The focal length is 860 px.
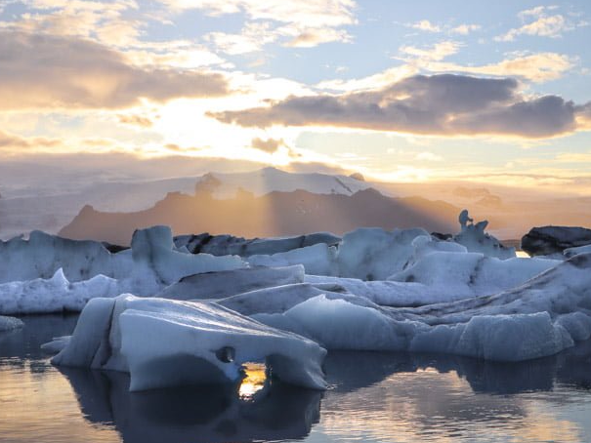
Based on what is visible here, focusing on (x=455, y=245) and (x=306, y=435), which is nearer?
(x=306, y=435)

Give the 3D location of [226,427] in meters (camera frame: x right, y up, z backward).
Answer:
(-0.44, -1.32, -5.48)

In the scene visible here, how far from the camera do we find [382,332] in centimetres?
984

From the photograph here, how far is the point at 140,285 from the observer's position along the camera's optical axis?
16579 millimetres

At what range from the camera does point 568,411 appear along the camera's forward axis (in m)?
5.92

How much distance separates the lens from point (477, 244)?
21806 mm

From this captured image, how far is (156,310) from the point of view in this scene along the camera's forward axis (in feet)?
23.6

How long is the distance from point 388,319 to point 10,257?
10.1m

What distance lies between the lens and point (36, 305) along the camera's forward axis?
50.7ft

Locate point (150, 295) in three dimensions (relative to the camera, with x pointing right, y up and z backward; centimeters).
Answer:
(-270, -138, -1595)

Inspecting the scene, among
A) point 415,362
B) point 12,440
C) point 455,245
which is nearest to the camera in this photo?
point 12,440

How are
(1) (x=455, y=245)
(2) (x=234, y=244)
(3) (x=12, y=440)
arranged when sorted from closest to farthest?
(3) (x=12, y=440)
(1) (x=455, y=245)
(2) (x=234, y=244)

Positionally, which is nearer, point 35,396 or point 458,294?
point 35,396

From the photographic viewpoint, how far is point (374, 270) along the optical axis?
2047cm

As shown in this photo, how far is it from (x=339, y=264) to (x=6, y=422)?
15013 millimetres

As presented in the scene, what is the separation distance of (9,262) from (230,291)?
311 inches

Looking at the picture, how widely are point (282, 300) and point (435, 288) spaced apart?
6136 millimetres

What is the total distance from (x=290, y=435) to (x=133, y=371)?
7.05 feet

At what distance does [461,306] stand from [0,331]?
21.4 ft

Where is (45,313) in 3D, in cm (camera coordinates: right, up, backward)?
(-458, -169, -1557)

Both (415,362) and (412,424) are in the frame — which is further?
(415,362)

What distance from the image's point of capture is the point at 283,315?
376 inches

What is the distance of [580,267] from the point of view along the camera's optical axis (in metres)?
11.7
